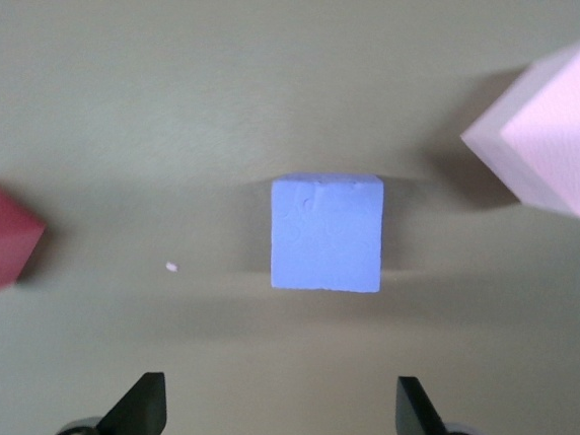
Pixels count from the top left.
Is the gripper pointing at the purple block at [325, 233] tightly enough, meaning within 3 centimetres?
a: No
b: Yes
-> a
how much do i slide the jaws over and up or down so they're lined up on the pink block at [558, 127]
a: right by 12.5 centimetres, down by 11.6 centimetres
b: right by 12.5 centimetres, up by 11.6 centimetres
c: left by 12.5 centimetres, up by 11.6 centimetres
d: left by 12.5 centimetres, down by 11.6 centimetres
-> b
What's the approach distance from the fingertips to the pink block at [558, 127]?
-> 2.4 centimetres
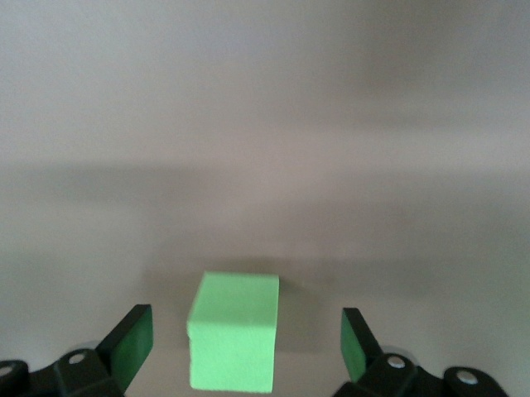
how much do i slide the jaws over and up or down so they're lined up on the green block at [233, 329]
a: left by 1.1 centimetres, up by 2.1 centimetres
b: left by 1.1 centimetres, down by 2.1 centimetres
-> b
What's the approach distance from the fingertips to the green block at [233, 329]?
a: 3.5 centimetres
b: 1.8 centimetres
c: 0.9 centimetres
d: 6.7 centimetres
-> a
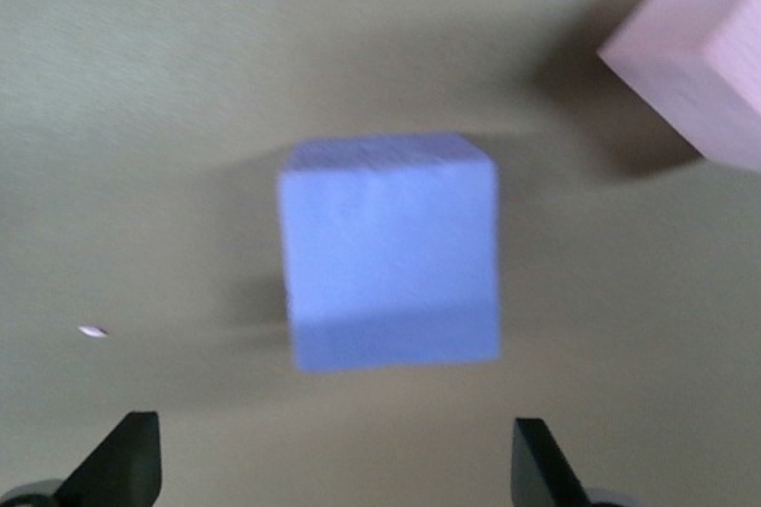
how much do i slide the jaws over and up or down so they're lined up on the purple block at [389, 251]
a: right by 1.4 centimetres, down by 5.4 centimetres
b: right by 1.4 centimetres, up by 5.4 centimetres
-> b
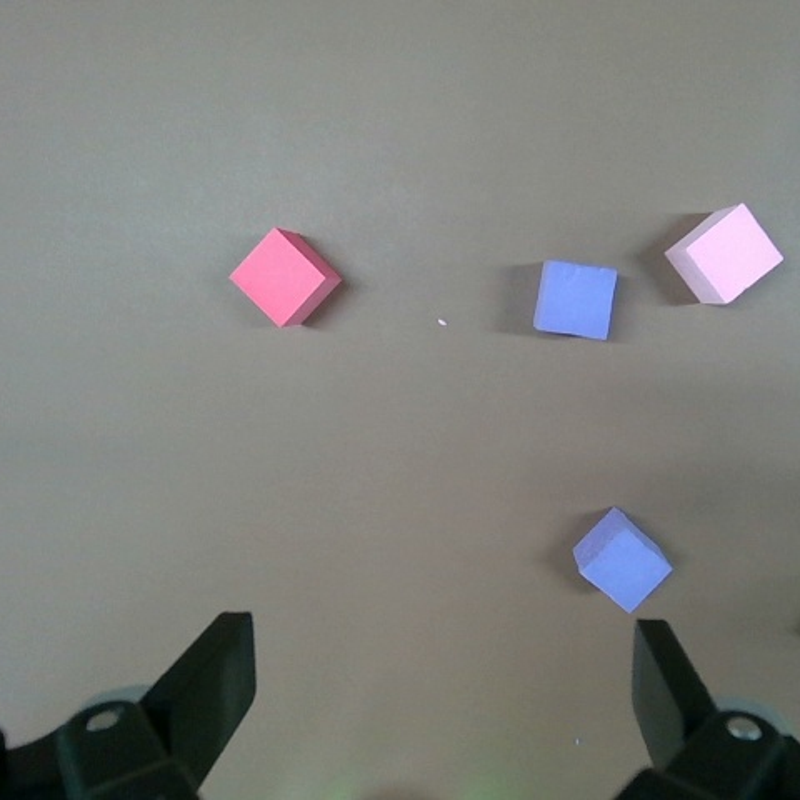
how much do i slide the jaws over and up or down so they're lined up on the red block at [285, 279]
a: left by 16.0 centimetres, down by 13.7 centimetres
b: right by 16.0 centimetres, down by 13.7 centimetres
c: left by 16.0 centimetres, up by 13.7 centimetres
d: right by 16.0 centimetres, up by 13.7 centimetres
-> c
